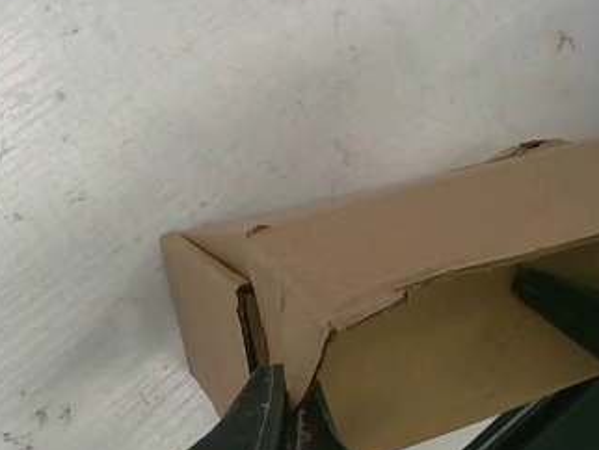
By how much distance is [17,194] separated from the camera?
0.229m

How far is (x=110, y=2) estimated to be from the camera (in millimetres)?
236

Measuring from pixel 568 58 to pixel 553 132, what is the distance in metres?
0.029

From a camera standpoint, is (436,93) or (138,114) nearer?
(138,114)

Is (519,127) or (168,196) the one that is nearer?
(168,196)

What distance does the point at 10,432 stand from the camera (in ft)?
0.756

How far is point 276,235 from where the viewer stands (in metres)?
0.162

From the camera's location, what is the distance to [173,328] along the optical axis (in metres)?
0.246

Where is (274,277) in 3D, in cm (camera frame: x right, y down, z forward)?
(-0.5, 1.1, 14.4)

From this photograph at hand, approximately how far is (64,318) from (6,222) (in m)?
0.035

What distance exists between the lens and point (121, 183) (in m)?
0.239

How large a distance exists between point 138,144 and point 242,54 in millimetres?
46

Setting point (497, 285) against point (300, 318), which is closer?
point (300, 318)

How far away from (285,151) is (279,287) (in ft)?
0.400

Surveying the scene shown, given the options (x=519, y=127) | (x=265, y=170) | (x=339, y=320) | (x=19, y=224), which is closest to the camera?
(x=339, y=320)

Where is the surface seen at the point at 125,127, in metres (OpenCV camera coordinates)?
(-0.055, -0.031, 0.239)

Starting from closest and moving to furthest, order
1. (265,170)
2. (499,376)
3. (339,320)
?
1. (339,320)
2. (499,376)
3. (265,170)

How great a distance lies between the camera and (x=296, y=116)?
257mm

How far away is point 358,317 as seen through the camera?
0.118 m

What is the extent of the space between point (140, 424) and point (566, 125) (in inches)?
7.82

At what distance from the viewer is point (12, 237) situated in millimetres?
229

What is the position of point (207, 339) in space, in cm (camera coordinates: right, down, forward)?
(-2.5, 3.2, 20.1)
